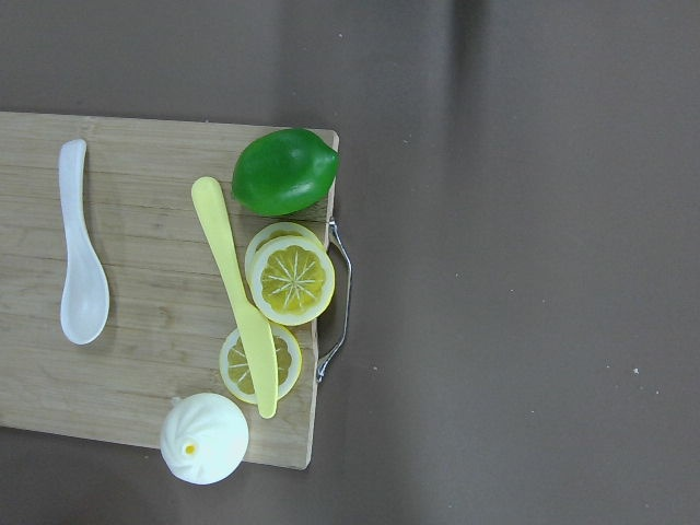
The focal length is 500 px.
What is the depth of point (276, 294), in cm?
33.9
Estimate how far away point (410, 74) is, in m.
0.362
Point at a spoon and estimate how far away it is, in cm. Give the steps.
Position in the image: (85, 292)
Edge pixels: (82, 140), (85, 343)
Apparent size = sqrt((85 - 82)^2 + (343 - 140)^2) = 203 px
True size ≈ 14.7 cm
Depth = focal length * true size / apparent size = 500 * 14.7 / 203 = 36.2 cm
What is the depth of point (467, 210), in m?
0.357
